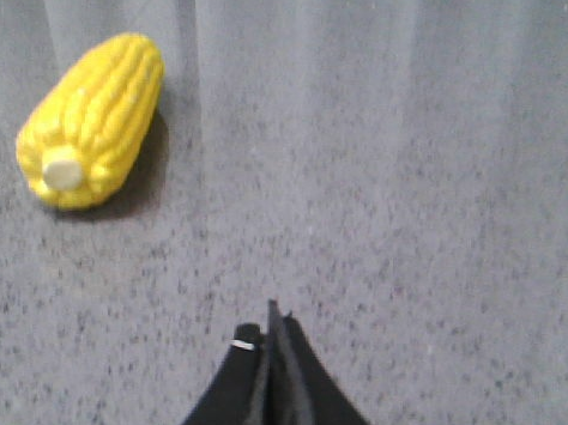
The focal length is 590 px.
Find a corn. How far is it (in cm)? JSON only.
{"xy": [94, 122], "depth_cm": 24.9}
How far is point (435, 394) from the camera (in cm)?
18.3
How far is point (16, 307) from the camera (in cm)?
21.6
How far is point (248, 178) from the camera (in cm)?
29.7
